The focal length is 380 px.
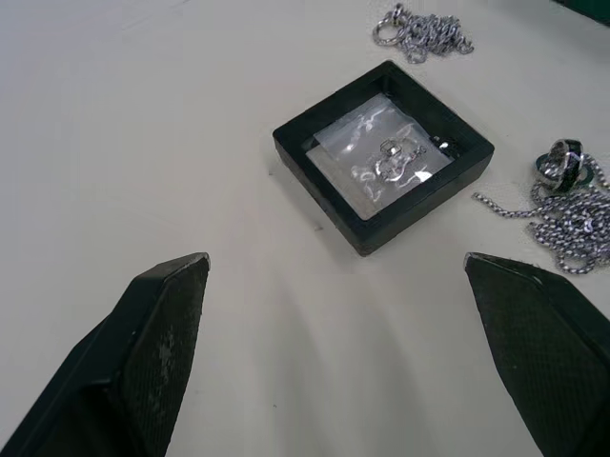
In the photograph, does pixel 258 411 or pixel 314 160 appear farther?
pixel 314 160

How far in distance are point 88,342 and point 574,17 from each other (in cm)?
25.5

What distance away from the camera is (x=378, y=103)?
18.3cm

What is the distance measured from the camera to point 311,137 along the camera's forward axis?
0.179 m

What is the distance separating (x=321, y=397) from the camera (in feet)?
0.458

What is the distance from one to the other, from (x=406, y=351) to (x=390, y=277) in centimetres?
3.0

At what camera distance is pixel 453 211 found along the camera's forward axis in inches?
6.41

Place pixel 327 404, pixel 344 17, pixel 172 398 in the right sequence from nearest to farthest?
pixel 172 398 → pixel 327 404 → pixel 344 17

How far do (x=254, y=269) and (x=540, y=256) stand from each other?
118 millimetres

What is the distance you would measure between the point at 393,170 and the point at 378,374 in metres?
0.085

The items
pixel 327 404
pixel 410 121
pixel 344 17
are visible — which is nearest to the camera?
pixel 327 404

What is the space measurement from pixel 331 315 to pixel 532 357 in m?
0.088

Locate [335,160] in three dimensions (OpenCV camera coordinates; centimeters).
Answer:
(1.5, -3.2, 17.6)

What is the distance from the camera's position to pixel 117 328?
0.203ft

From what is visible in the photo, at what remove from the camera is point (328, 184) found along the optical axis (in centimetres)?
15.9

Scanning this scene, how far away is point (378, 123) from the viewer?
180 mm

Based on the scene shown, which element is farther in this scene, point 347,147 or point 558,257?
point 347,147

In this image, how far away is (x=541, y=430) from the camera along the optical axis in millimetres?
70

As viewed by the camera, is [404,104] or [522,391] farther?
[404,104]

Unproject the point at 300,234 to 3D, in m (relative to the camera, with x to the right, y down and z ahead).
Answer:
(-0.002, 0.003, 0.172)

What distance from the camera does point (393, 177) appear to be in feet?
0.544

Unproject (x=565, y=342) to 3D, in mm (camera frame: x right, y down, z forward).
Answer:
(44, 19, 63)

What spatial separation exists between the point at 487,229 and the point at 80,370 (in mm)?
150
